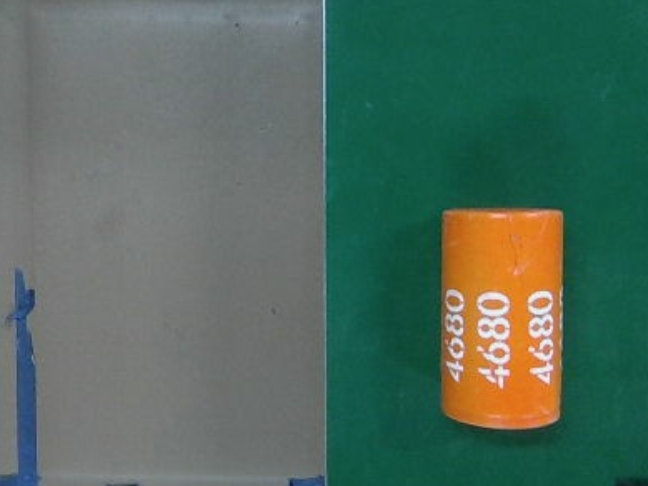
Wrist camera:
Now determine: the spot at 342,290 or the spot at 315,475, which is farther from the camera?
[1] the spot at 315,475
[2] the spot at 342,290
1
Report the depth value at the orange cylinder at 500,317.
[1] 54.8 centimetres
[2] 28.9 centimetres
[3] 103.8 centimetres
2
Range to the spot at 525,122?
[1] 5.7 centimetres
[2] 31.4 centimetres
[3] 10.1 centimetres
[4] 17.8 centimetres
2
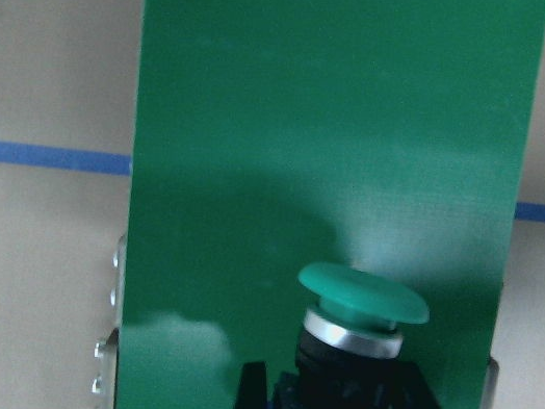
Now determine: the green-capped button at 363,298 or the spot at 54,356, which is farther from the camera?
[1] the green-capped button at 363,298
[2] the spot at 54,356
2
Report the depth value at the spot at 236,261.
[1] 17.8 centimetres
[2] 27.1 centimetres
1
Range to the spot at 76,219?
[1] 8.8 centimetres
[2] 40.5 centimetres
[3] 24.3 centimetres
[4] 14.6 centimetres
3
